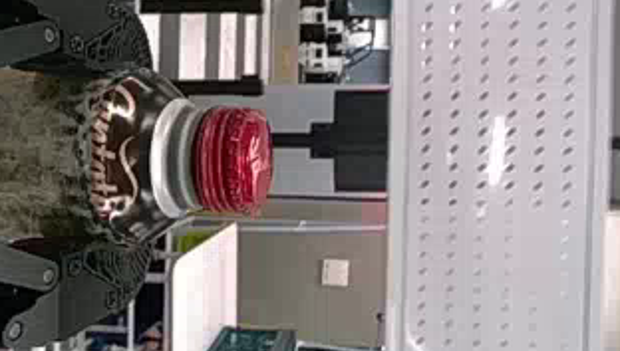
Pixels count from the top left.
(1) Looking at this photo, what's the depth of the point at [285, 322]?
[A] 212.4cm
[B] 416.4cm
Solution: A
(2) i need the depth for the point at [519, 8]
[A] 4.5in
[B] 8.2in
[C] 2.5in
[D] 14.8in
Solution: D
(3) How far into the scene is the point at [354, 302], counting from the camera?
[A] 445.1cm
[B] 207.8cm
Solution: B
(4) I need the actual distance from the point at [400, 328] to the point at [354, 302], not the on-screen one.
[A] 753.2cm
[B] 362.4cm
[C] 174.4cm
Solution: C
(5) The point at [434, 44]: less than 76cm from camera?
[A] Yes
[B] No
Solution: A
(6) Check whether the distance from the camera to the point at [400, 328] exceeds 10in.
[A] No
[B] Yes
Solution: B
